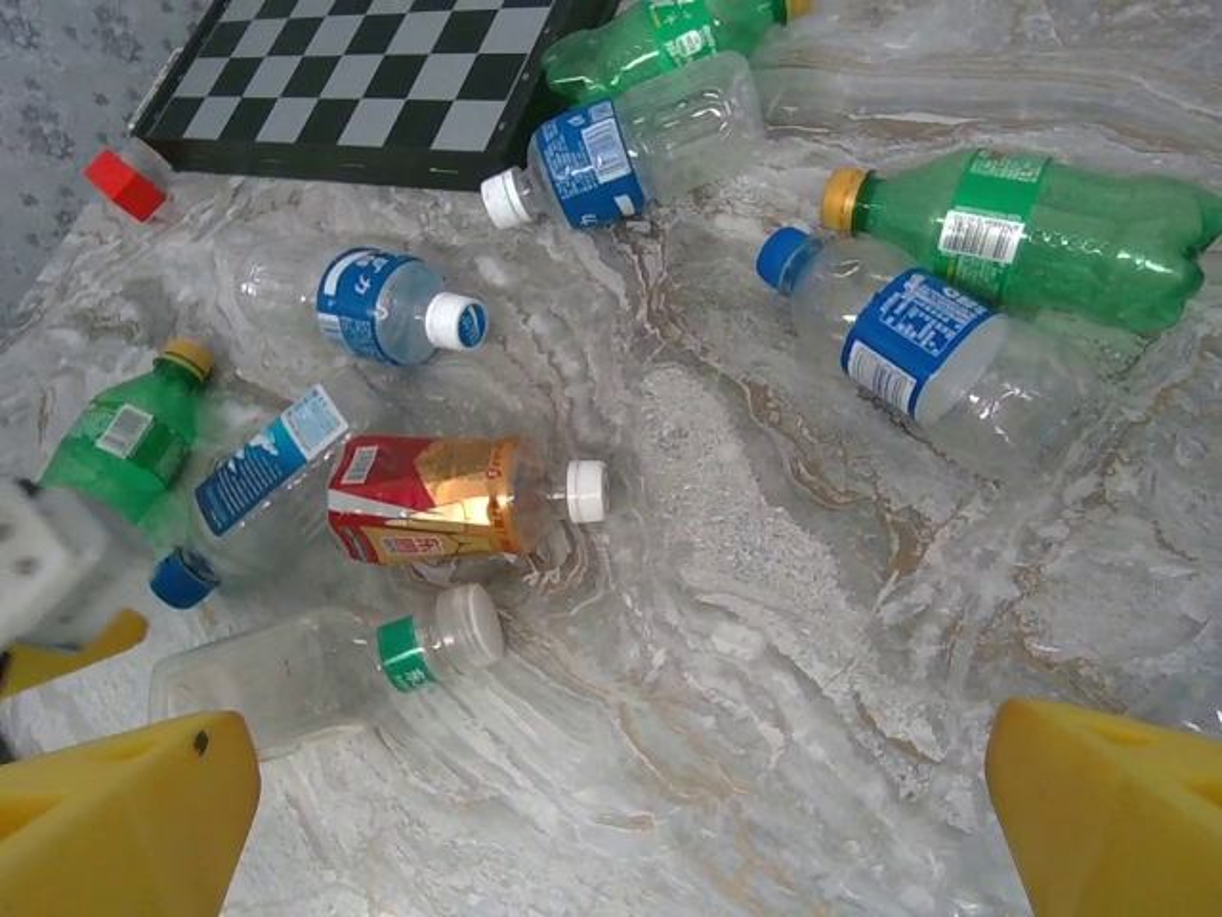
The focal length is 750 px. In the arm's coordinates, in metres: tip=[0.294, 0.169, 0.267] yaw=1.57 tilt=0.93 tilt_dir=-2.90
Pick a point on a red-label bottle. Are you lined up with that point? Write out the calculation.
Red-label bottle: at (430, 501)
Going straight down, the gripper lands at: (803, 792)
Error right in the image ~ -0.150 m
Error up in the image ~ 0.126 m
Image right, in the arm's axes = (cos(yaw), sin(yaw)) = (cos(1.57), sin(1.57)) = (0.001, 1.000)
Image up, in the arm's axes = (-sin(yaw), cos(yaw)) = (-1.000, 0.001)
Move = error right * image right + error up * image up = -0.150 * (0.001, 1.000) + 0.126 * (-1.000, 0.001) = (-0.126, -0.150) m
New position = tip + move = (0.294, 0.169) + (-0.126, -0.150) = (0.168, 0.019) m
Distance to move = sqrt((-0.126)**2 + (-0.150)**2) = 0.196 m
Lined up (within 0.02 m)? 0.196 >= 0.02, so no
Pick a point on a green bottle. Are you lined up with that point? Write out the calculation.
Green bottle: at (1012, 230)
Going straight down, the gripper lands at: (803, 792)
Error right in the image ~ 0.118 m
Error up in the image ~ 0.211 m
Image right, in the arm's axes = (cos(yaw), sin(yaw)) = (cos(1.57), sin(1.57)) = (0.001, 1.000)
Image up, in the arm's axes = (-sin(yaw), cos(yaw)) = (-1.000, 0.001)
Move = error right * image right + error up * image up = 0.118 * (0.001, 1.000) + 0.211 * (-1.000, 0.001) = (-0.211, 0.118) m
New position = tip + move = (0.294, 0.169) + (-0.211, 0.118) = (0.083, 0.287) m
Distance to move = sqrt((-0.211)**2 + 0.118**2) = 0.242 m
Lined up (within 0.02 m)? 0.242 >= 0.02, so no
